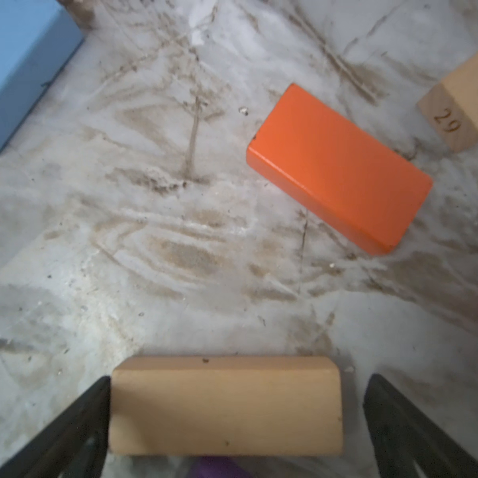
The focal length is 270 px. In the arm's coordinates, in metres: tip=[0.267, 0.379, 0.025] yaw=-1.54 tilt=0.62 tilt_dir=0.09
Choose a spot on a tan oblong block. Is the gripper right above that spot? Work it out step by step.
Tan oblong block: at (224, 407)
Going straight down, the gripper lands at: (238, 390)
Gap right in the picture ≈ -0.004 m
Gap up in the picture ≈ -0.003 m
Picture right, in the arm's axes = (cos(yaw), sin(yaw)) = (cos(-1.54), sin(-1.54)) = (0.031, -1.000)
Picture up, in the arm's axes = (-sin(yaw), cos(yaw)) = (1.000, 0.031)
Move = gap right × picture right + gap up × picture up = -0.004 × (0.031, -1.000) + (-0.003) × (1.000, 0.031) = (-0.003, 0.004) m
New position = tip + move = (0.267, 0.379) + (-0.003, 0.004) = (0.264, 0.383) m
Length of the move = √((-0.003)² + 0.004²) = 0.005 m
Lined up (within 0.02 m)? 0.005 < 0.02, so yes
